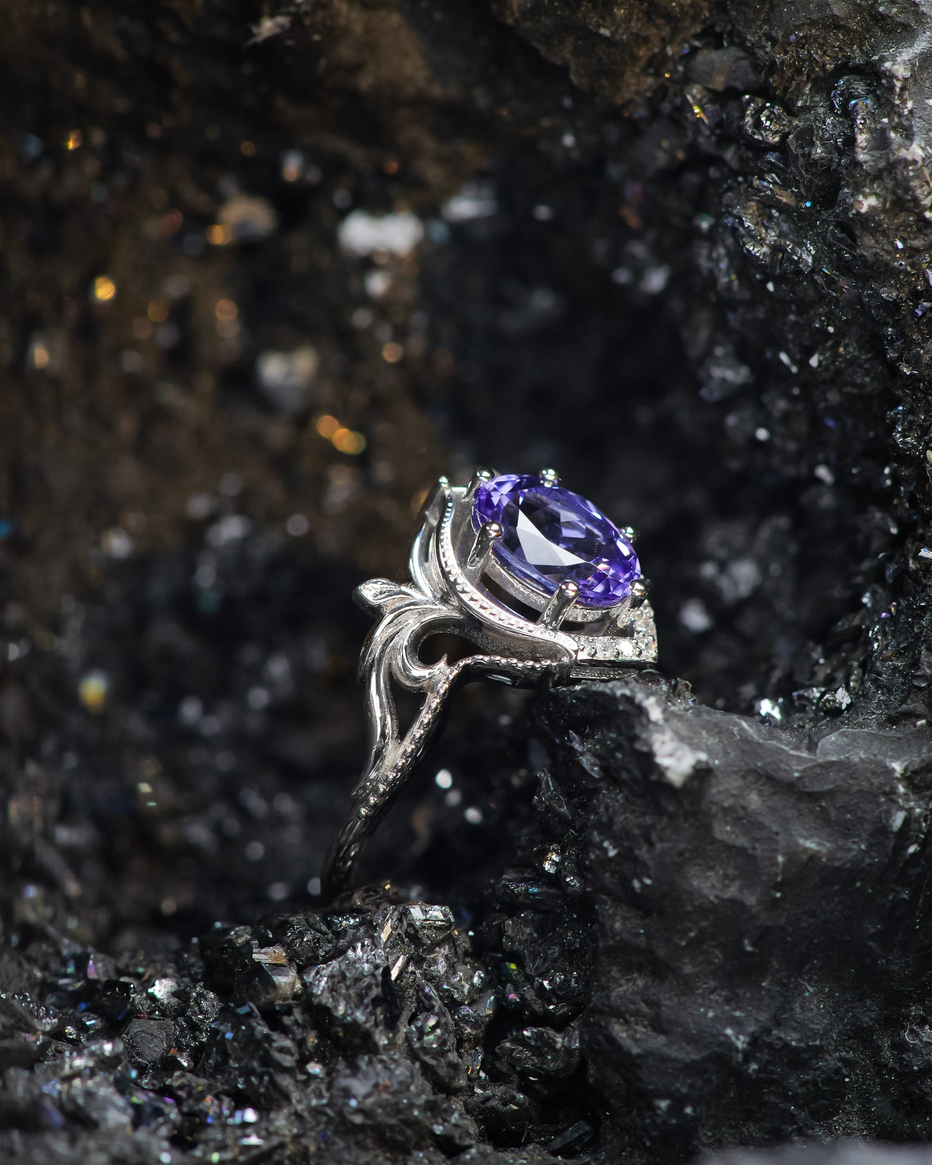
**In this picture, how far from the camera is the faceted gemstone at (556, 538)? (in inches) A rough figure will do.**
It's 3 inches away.

**What depth would a depth sensor at the camera report for the engagement ring at (503, 610)? (in inches) A rough figure will do.**
3 inches or so.

